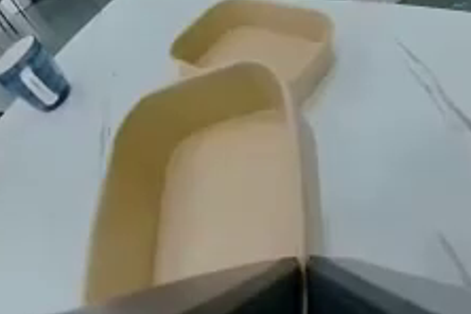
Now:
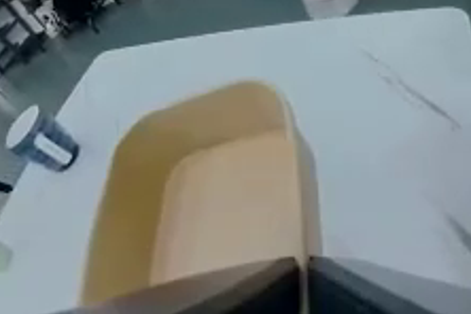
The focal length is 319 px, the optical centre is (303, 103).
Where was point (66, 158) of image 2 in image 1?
[52, 98]
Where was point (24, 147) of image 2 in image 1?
[10, 77]
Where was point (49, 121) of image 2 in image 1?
[42, 57]
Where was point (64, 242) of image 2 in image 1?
[30, 190]
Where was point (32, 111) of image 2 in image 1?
[27, 42]
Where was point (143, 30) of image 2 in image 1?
out of view
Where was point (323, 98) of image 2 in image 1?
[345, 92]
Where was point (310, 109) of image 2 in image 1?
[327, 101]
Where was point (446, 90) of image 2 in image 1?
out of view
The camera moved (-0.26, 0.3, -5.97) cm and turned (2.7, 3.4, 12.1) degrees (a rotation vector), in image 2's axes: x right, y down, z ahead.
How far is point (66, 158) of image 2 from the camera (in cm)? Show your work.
Match in image 1: (52, 98)
Lens distortion: too large to triangulate
Estimated depth ≈ 40.8 cm
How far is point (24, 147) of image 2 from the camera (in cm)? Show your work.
Match in image 1: (10, 77)
Lens distortion: too large to triangulate
Estimated depth ≈ 35.8 cm
